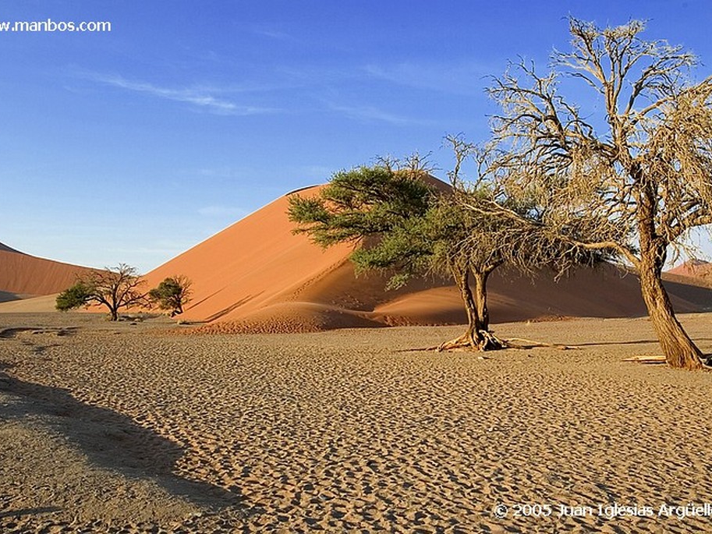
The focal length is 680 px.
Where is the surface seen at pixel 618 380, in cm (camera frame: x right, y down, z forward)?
(577, 248, 1492)

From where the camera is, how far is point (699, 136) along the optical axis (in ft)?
44.5

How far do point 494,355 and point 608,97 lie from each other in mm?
8610

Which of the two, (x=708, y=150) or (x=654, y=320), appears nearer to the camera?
(x=708, y=150)

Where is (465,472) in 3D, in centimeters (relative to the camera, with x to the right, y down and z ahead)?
(119, 225, 739)

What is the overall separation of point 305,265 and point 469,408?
46578 millimetres

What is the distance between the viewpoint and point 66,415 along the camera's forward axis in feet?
34.4

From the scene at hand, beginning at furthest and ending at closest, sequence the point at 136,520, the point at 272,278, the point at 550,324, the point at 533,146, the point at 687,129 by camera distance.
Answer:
the point at 272,278 → the point at 550,324 → the point at 533,146 → the point at 687,129 → the point at 136,520

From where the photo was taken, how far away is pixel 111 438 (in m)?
8.93

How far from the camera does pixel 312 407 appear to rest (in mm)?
11689

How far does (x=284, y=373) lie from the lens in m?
16.5

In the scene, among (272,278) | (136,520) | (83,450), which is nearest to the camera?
(136,520)

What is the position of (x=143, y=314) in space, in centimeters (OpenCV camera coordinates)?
(-1793, 402, 5703)

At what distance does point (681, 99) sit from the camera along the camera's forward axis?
13.9m

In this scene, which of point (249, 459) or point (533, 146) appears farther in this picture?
point (533, 146)

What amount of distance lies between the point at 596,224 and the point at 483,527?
1159cm

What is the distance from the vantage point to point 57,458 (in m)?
7.26

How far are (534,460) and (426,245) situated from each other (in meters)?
14.9

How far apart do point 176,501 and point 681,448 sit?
623cm

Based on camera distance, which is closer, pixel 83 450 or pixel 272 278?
pixel 83 450

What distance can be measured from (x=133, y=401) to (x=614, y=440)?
8.07 meters

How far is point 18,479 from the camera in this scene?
653 centimetres

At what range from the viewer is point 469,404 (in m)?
11.9
